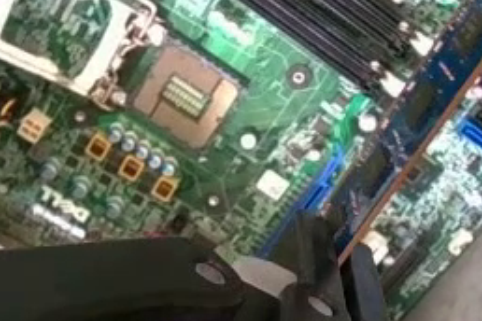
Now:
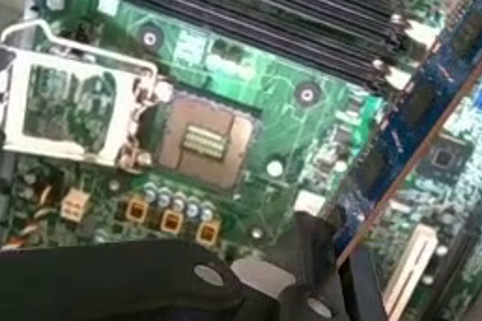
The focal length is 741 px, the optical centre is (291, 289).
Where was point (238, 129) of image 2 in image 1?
[222, 93]
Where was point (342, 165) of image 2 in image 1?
[316, 155]
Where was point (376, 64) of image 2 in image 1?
[374, 65]
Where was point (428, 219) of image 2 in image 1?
[382, 228]
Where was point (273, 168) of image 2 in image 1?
[246, 141]
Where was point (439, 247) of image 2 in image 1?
[387, 257]
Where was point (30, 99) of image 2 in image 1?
[16, 5]
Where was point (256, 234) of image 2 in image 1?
[213, 201]
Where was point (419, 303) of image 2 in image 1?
hidden
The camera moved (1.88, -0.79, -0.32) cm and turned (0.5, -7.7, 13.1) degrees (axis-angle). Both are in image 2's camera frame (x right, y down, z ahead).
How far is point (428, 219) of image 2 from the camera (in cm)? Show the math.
Same point in image 1: (382, 228)
Lens distortion: small
Corrected for the turn = (382, 228) rotated by (-0.5, 7.7, -13.1) degrees = (468, 202)
Parallax in x = 468 - 428 = 40 px
Pixels from centre = 468 - 291 = 177 px
Depth = (focal length * move right - pixels from centre * move ahead) / parallax = (741 * 1.88 - 177 * (-0.32)) / 40 = (1393.08 - (-56.64)) / 40 = 1449.72 / 40 = 36.2 cm
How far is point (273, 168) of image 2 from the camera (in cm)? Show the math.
Same point in image 1: (246, 141)
Lens distortion: small
Corrected for the turn = (246, 141) rotated by (-0.5, 7.7, -13.1) degrees = (313, 151)
Parallax in x = 313 - 273 = 40 px
Pixels from centre = 313 - 291 = 22 px
Depth = (focal length * move right - pixels from centre * move ahead) / parallax = (741 * 1.88 - 22 * (-0.32)) / 40 = (1393.08 - (-7.04)) / 40 = 1400.12 / 40 = 35.0 cm
